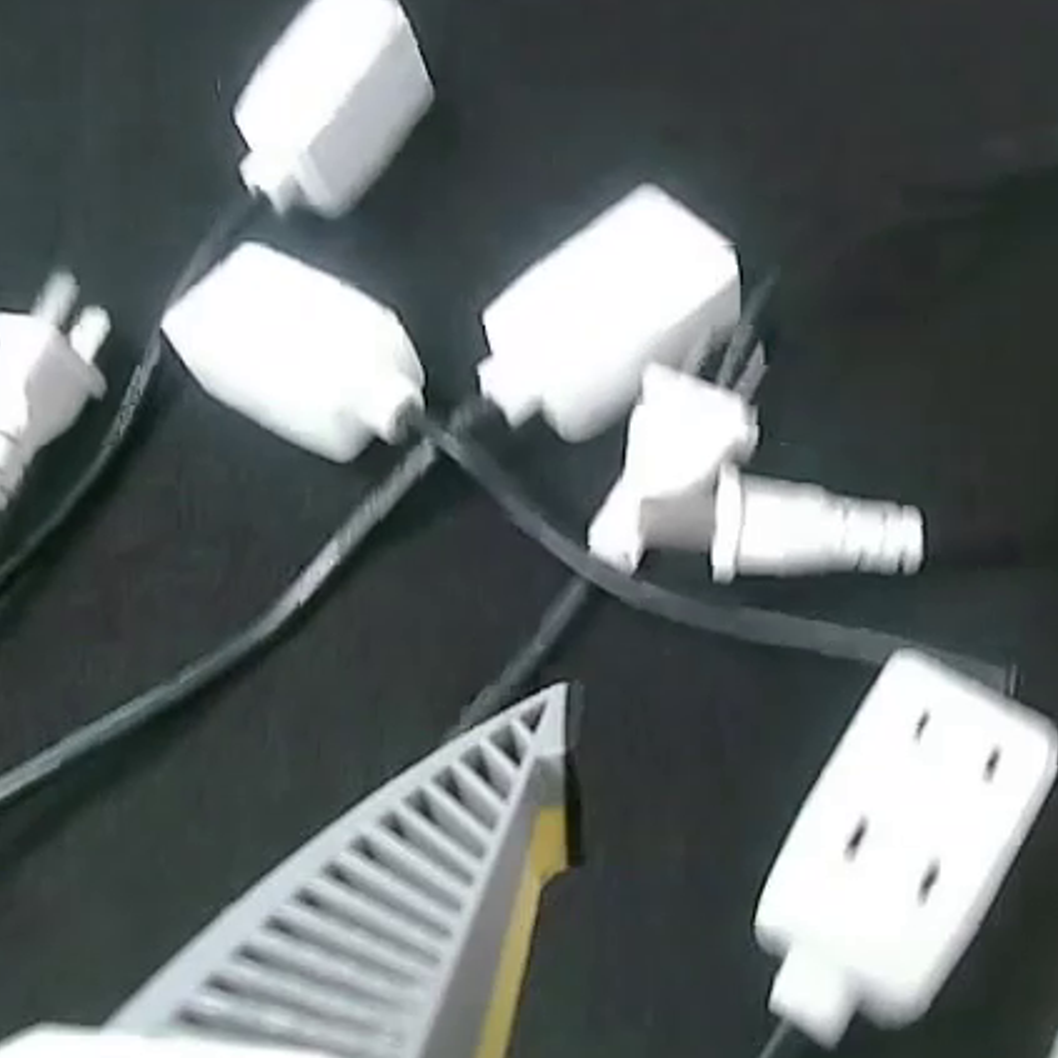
how long the white outlet block at pixel x=936, y=781 is?
5.9 cm
Is the black cloth nearer to the camera than the white plug at pixel x=41, y=381, or the other way round?
the white plug
